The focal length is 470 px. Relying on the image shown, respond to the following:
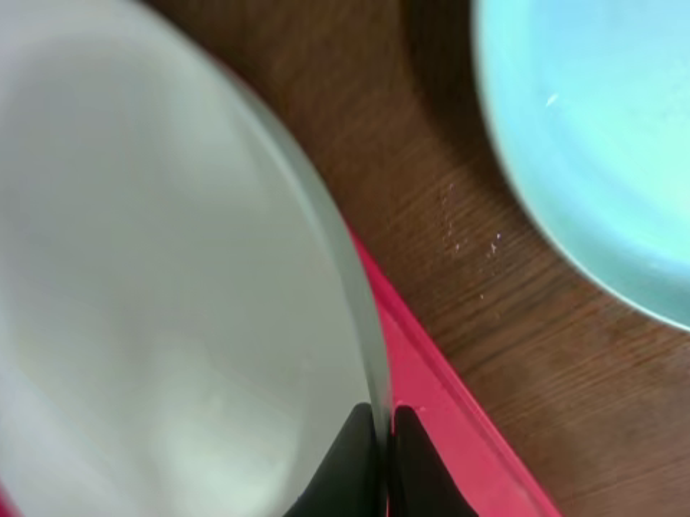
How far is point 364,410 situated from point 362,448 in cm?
1.5

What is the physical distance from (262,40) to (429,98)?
0.212ft

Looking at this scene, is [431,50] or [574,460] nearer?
[431,50]

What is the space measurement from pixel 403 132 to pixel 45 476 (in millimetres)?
160

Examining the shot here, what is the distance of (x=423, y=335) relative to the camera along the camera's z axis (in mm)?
187

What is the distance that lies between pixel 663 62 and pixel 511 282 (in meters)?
0.08

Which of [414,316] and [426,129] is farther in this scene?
[414,316]

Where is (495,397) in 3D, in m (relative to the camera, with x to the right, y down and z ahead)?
(0.062, 0.057, 0.186)

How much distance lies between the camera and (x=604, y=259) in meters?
0.14

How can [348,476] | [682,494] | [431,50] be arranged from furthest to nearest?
[682,494] → [431,50] → [348,476]

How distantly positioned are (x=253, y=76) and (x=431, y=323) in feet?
0.38

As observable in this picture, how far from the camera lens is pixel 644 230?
0.14 meters

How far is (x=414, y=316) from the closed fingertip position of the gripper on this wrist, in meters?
0.09

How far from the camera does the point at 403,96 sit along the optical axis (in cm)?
16.0

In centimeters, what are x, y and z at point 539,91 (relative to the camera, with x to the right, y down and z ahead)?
(5.7, -4.9, 13.1)

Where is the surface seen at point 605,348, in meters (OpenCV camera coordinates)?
(0.096, 0.033, 0.164)

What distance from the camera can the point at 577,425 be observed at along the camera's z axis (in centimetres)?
17.8

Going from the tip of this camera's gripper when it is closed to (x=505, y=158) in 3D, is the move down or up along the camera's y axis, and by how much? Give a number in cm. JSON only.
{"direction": "up", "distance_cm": 6.3}

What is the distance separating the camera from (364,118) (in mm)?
167

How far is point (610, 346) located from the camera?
0.16 meters

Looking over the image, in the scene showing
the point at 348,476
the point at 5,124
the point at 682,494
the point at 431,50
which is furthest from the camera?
the point at 682,494

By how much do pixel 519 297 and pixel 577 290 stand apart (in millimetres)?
20

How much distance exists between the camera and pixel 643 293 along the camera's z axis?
0.13 metres

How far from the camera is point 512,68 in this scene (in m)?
0.13

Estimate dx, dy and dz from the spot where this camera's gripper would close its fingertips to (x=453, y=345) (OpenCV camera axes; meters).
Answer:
(0.036, 0.000, 0.090)

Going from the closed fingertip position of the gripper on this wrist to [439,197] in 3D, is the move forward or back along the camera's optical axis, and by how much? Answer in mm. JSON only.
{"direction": "forward", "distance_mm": 73}

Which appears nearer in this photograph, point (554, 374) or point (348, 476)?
point (348, 476)
